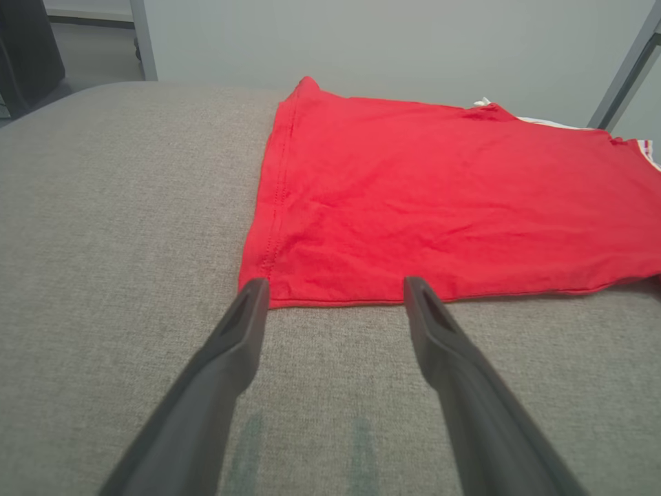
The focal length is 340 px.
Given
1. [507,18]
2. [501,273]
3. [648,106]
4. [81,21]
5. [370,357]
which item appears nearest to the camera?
[370,357]

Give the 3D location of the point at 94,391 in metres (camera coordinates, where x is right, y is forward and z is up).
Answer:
(-0.105, 0.147, -0.064)

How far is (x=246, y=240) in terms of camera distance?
0.203 m

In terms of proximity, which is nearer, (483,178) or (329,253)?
(329,253)

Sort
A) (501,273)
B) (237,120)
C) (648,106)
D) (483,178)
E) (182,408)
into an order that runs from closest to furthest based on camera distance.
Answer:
(182,408), (501,273), (483,178), (237,120), (648,106)

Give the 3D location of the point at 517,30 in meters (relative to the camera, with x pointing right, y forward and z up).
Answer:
(0.359, 0.636, 0.418)

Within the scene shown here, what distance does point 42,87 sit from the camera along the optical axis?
1241 millimetres

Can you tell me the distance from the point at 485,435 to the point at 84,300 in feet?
0.638

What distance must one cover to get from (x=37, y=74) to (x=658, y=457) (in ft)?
5.713

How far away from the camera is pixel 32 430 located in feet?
0.447

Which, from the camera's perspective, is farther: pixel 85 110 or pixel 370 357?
pixel 85 110

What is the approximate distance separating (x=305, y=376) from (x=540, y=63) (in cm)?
80.5

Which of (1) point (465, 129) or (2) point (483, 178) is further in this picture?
(1) point (465, 129)

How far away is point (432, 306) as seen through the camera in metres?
0.090

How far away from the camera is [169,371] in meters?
0.154

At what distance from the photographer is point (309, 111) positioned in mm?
345

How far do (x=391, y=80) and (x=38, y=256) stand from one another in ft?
2.266

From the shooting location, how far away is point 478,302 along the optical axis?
191 mm

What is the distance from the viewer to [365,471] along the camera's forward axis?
0.136 m

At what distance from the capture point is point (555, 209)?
10.18 inches

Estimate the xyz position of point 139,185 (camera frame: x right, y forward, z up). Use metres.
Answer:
(-0.135, 0.243, 0.044)

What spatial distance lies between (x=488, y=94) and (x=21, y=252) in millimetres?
805

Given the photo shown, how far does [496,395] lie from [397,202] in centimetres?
19.4
